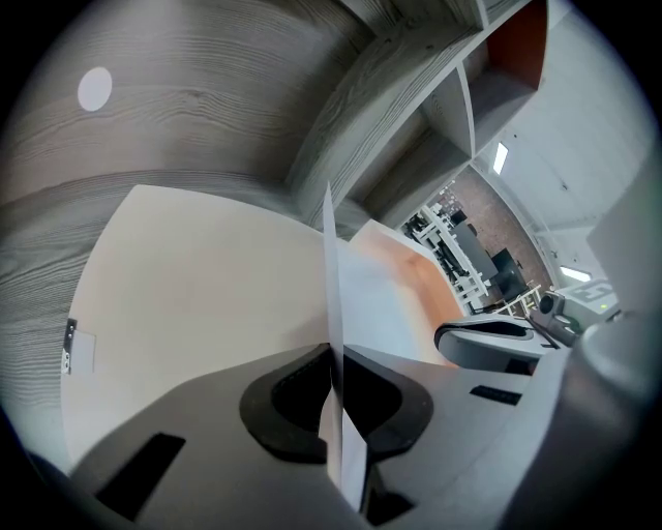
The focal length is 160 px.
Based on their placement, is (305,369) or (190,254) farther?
(190,254)

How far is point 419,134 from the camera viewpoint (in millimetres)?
275

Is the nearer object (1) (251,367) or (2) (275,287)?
(1) (251,367)

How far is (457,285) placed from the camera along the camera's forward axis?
2873mm

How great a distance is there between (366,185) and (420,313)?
13.17 inches

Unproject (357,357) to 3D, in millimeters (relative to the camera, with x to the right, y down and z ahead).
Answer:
(17, 53, 84)

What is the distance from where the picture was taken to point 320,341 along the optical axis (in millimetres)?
134

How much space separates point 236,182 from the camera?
193 mm

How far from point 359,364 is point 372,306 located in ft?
0.446

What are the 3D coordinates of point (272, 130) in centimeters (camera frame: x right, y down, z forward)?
(-8.2, -19.7, 17.6)

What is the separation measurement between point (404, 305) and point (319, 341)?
184 millimetres

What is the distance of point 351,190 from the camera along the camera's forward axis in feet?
1.236

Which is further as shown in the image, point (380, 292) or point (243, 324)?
point (380, 292)

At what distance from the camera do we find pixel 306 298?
0.151m

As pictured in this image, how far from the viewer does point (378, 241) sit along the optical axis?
0.253 meters

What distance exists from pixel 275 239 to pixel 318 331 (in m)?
0.105

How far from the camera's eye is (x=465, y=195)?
9.990 ft
